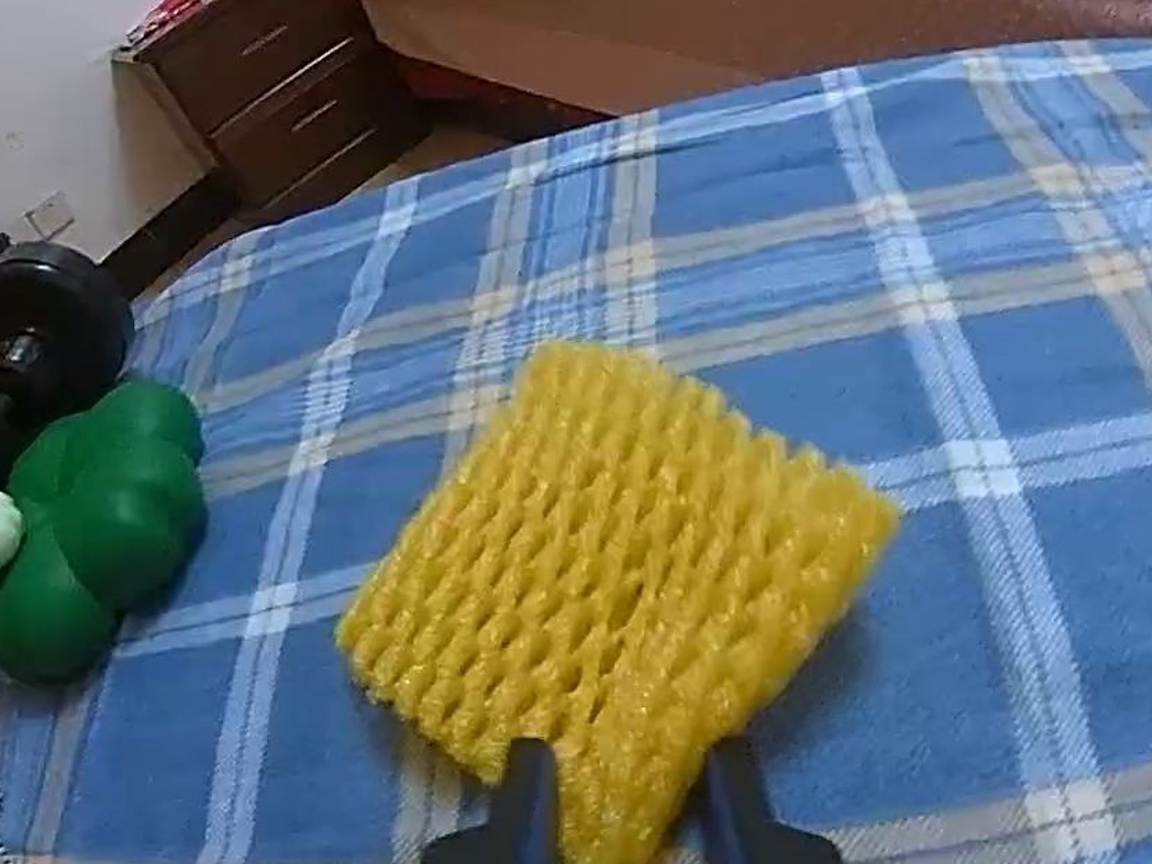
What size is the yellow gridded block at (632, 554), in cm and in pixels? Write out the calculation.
Physical size ~ 7.3 cm
Edges: (469, 770), (738, 415)
Size in the image = sqrt((738 - 469)**2 + (770 - 415)**2) = 445 px
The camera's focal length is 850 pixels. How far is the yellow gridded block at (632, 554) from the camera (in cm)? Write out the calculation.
Distance from the camera = focal length * physical size / size in the image = 850 * 7.3 / 445 = 13.9 cm
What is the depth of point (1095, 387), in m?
0.147
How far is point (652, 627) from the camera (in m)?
0.126
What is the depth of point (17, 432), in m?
0.228
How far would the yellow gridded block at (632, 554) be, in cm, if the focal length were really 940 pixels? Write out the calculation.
Distance from the camera = focal length * physical size / size in the image = 940 * 7.3 / 445 = 15.4 cm
